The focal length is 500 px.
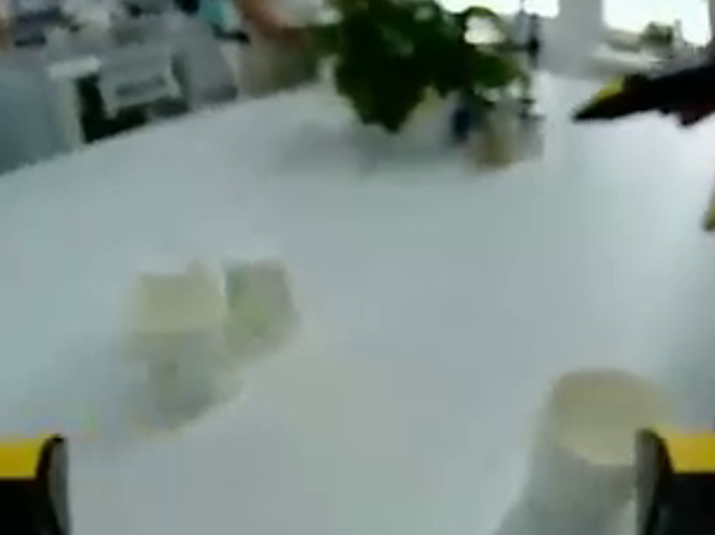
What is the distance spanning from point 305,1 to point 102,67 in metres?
1.67

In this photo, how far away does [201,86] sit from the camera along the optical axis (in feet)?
7.87

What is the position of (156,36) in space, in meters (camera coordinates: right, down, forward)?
(-1.259, -1.436, 2.731)

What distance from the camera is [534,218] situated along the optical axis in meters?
0.66

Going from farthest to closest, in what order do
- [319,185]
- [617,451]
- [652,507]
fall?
[319,185]
[617,451]
[652,507]

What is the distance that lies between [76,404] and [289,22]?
1418 millimetres

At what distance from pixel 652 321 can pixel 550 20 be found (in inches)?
215.88

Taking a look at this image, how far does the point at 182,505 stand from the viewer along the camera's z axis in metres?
0.29

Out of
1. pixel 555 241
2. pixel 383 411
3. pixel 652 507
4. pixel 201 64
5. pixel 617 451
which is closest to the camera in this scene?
pixel 652 507

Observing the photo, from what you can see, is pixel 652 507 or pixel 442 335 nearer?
pixel 652 507

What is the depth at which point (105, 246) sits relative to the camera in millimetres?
594

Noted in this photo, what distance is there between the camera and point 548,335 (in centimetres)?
44.4

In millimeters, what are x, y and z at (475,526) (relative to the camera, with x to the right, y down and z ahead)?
(75, 165, 282)

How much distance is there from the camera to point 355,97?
2.737 feet

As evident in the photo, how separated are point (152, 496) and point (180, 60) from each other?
108.43 inches

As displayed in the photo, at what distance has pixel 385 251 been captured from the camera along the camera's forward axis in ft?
1.93

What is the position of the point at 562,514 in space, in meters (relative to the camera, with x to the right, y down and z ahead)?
(0.115, 0.140, 0.241)

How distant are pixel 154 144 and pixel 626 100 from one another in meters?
0.93

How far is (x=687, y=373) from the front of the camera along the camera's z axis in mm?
380

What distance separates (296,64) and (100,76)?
1648 millimetres

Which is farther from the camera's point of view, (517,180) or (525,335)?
(517,180)

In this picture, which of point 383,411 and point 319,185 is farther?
point 319,185

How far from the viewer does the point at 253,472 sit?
0.32 meters
